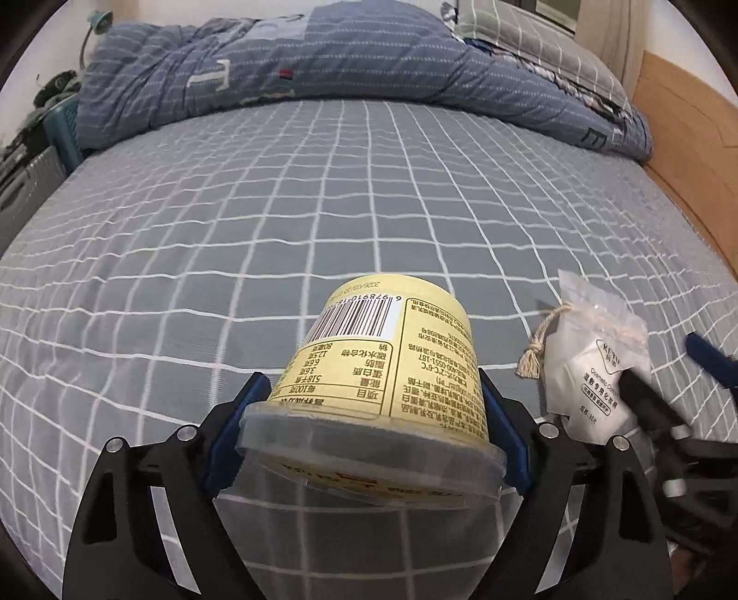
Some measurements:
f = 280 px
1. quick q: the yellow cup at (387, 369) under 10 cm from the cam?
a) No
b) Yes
b
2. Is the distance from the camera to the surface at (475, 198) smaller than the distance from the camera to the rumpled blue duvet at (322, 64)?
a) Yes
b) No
a
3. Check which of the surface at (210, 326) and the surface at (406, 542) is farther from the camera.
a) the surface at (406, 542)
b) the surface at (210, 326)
b
